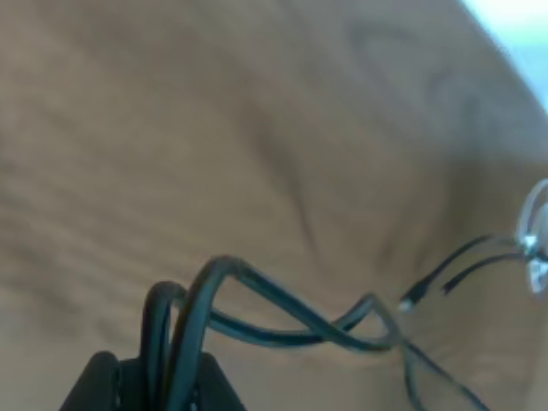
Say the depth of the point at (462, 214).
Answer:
It's 69.2 cm away.
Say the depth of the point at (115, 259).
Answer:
It's 32.1 cm away.
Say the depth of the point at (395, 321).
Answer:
It's 60.4 cm away.
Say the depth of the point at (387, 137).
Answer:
It's 53.6 cm away.
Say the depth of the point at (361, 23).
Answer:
It's 47.5 cm away.
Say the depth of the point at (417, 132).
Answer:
It's 57.9 cm away.
